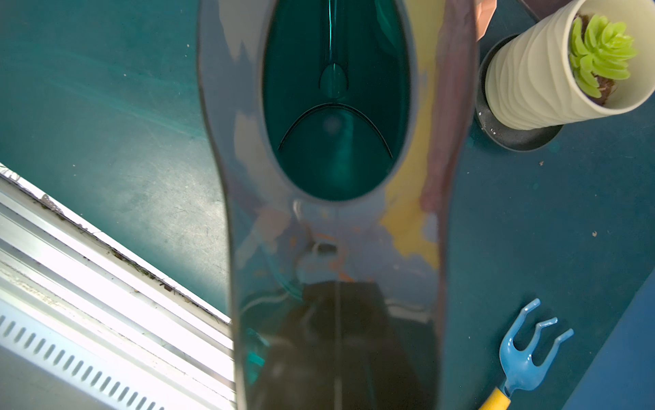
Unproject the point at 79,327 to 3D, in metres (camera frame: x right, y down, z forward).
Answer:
(-0.275, 0.137, 0.255)

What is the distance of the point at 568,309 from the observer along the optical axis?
33.2cm

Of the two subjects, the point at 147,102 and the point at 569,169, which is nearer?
the point at 147,102

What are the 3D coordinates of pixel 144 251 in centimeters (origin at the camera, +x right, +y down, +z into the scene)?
(-20.5, 5.9, 25.8)

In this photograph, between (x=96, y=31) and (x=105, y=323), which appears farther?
(x=105, y=323)

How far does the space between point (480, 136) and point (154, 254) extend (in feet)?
1.37

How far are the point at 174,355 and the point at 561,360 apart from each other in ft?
1.74

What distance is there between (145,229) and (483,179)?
418 mm

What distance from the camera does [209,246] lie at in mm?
266

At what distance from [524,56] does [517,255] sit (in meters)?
0.23

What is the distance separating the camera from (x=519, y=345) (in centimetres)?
32.2

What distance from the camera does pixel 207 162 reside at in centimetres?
26.0

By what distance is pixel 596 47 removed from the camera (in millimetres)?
208

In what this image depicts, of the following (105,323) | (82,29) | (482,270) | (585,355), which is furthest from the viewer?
(585,355)

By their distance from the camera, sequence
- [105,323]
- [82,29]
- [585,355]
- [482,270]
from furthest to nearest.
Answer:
1. [585,355]
2. [482,270]
3. [105,323]
4. [82,29]

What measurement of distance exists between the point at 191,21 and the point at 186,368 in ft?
1.21

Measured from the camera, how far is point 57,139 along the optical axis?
23.9 centimetres

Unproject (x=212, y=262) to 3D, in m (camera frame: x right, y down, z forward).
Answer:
(-0.134, 0.073, 0.267)

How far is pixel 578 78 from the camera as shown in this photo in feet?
0.72

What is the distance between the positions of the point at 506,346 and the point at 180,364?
0.42 meters

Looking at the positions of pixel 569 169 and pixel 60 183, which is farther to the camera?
pixel 569 169

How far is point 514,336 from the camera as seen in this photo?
318 mm

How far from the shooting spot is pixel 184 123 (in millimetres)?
254
